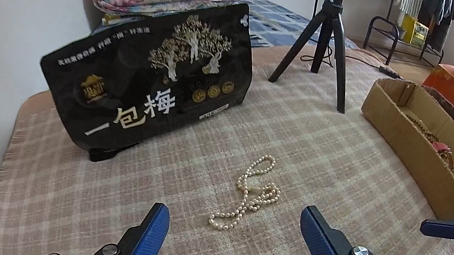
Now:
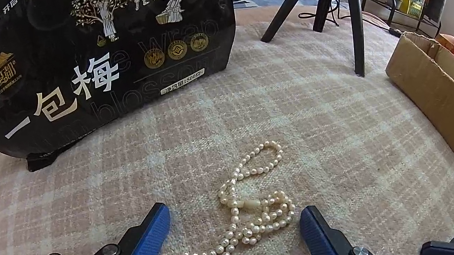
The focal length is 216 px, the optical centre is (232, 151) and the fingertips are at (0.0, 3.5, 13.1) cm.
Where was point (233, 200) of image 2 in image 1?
[245, 186]
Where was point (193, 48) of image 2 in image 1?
[223, 91]
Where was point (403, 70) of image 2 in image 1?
[373, 109]
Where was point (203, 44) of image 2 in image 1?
[230, 89]
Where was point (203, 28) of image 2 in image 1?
[231, 78]
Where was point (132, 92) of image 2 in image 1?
[181, 116]
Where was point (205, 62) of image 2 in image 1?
[230, 99]
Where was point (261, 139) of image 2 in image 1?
[263, 153]
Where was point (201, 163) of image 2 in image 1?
[226, 165]
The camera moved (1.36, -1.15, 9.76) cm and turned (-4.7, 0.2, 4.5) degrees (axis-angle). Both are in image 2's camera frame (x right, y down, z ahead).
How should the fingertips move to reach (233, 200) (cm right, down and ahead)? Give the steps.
Match in image 1: (245, 186)
Lens distortion: small
Without the rotation = (245, 186) rotated by (4.7, -0.2, -4.5) degrees = (246, 167)
Shift in y = 167 - 200 = -33 px
Pixels from centre = 167 - 151 = 16 px
Depth = (focal length * move down - pixels from centre * move ahead) / shift = (216 * (-1.15) - 16 * 9.76) / (-33) = (-248.4 - 156.16) / (-33) = -404.56 / (-33) = 12.3 cm
Right of the camera = (x - centre x) * depth / focal length = (233 - 232) * 12.3 / 216 = 0.1 cm
Down from the camera = (y - centre y) * depth / focal length = (200 - 151) * 12.3 / 216 = 2.8 cm
Offset = (right, down, depth) - fingertips = (0.1, 2.8, 12.3) - (0.0, 3.5, 13.1) = (0.1, -0.7, -0.8) cm
Between the fingers? yes
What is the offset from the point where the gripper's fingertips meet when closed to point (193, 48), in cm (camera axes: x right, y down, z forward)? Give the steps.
Match in image 1: (223, 91)
Lens distortion: too large to triangulate
Estimated depth: about 16.5 cm
Right of the camera: about -3.3 cm
Down from the camera: about -8.6 cm
Offset = (right, down, depth) - fingertips = (-3.3, -8.6, 16.5) - (0.0, 3.5, 13.1) = (-3.3, -12.1, 3.4) cm
Between the fingers? no
